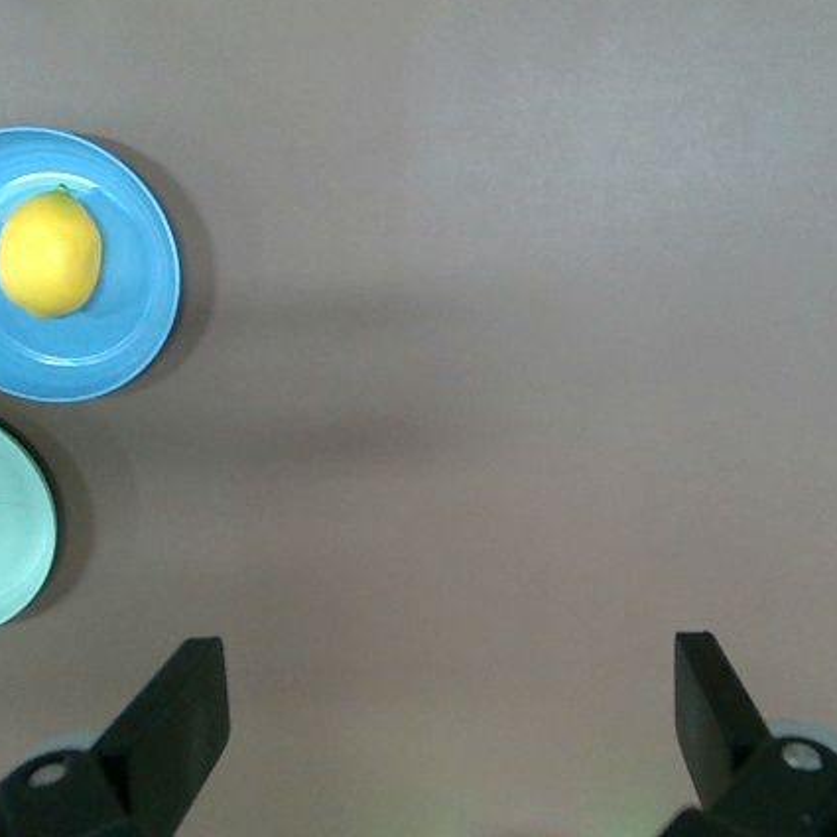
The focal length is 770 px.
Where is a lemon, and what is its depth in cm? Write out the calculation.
Pixel: (52, 253)
Edge pixels: (48, 193), (48, 318)
Apparent size = 318 − 193 = 125 px
Real size ≈ 8.5 cm
Distance from the camera = focal length × real size / apparent size = 770 × 8.5 / 125 = 52.4 cm
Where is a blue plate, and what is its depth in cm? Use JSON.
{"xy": [132, 294], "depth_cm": 56.8}
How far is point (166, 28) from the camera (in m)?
0.545
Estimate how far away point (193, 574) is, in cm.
62.3
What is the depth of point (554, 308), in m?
0.581
